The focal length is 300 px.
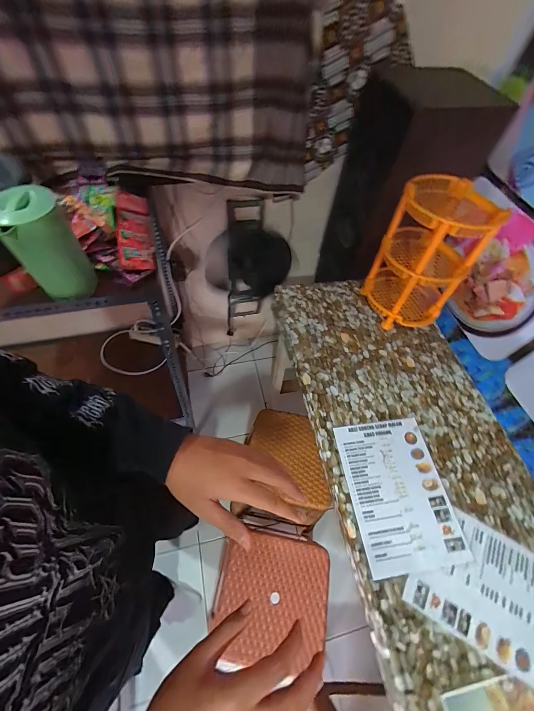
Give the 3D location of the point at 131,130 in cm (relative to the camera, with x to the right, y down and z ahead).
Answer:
(-34.1, -56.8, 76.8)

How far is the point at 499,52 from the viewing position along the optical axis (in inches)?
37.99

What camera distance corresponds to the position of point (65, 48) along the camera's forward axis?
1.953 ft

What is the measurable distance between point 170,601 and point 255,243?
139.9 cm

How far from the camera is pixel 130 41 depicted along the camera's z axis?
601mm

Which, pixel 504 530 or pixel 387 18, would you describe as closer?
pixel 504 530

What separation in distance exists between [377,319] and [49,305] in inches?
33.02

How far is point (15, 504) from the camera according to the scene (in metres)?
0.211

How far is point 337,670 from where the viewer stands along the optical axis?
1048 millimetres

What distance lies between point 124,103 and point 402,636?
1.241m

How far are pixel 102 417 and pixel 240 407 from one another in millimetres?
1335

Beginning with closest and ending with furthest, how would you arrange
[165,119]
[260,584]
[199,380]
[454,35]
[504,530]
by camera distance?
1. [504,530]
2. [165,119]
3. [260,584]
4. [454,35]
5. [199,380]

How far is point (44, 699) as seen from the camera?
0.233 metres

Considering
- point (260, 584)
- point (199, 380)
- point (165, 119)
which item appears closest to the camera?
point (165, 119)

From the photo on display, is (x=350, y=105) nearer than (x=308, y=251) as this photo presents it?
Yes

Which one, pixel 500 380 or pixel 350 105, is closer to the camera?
pixel 350 105

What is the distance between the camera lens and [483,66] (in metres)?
1.007

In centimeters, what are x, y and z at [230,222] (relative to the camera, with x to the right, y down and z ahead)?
(-13.9, -50.3, 115.3)

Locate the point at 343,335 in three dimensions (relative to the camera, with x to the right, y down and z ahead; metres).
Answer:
(0.220, -0.059, 0.880)

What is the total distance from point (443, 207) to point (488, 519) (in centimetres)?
73.8

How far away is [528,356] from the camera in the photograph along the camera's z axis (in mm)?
1007

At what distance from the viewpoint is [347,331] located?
0.891 m

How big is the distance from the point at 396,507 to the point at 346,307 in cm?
55.6
